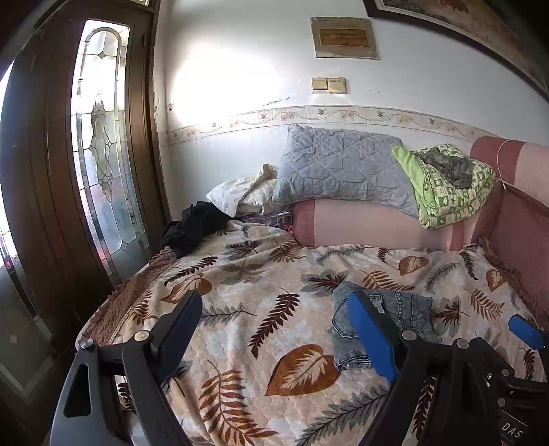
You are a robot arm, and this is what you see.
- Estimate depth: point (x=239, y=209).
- about 87.2 centimeters
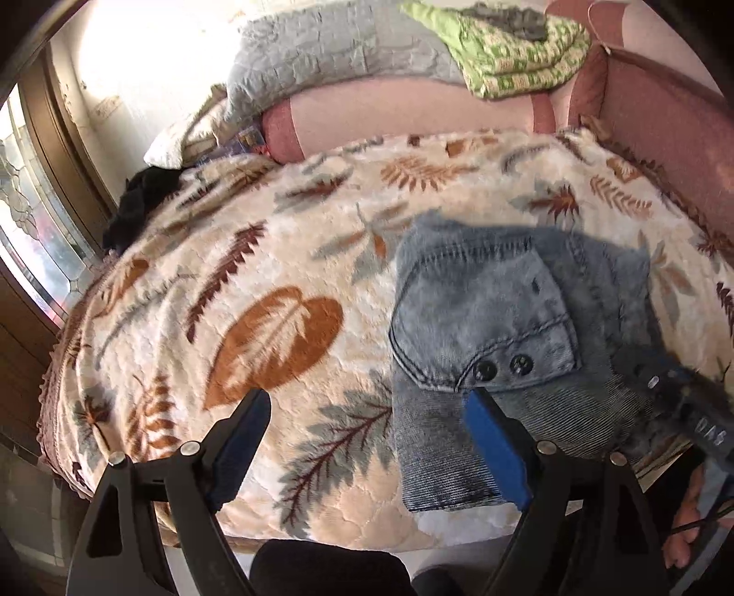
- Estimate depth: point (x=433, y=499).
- about 12.2 centimeters
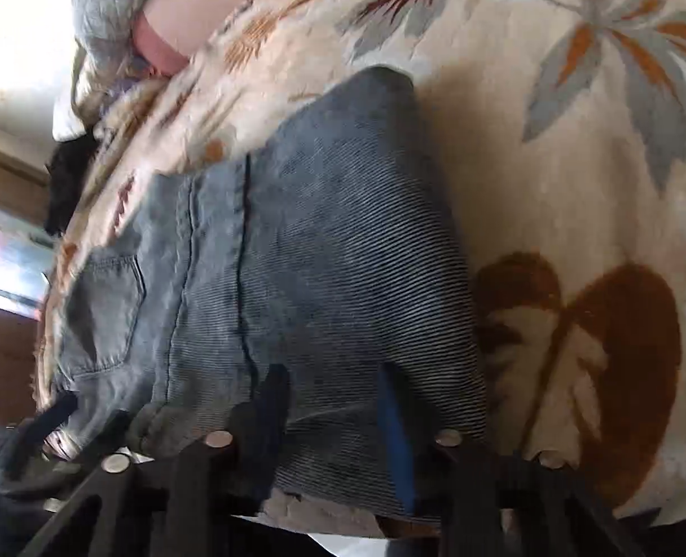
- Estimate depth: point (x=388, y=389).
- about 9.6 centimeters
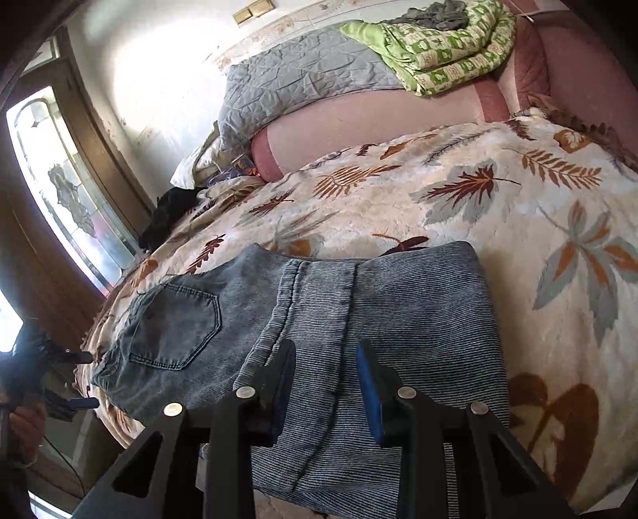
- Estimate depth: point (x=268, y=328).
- about 17.8 centimeters
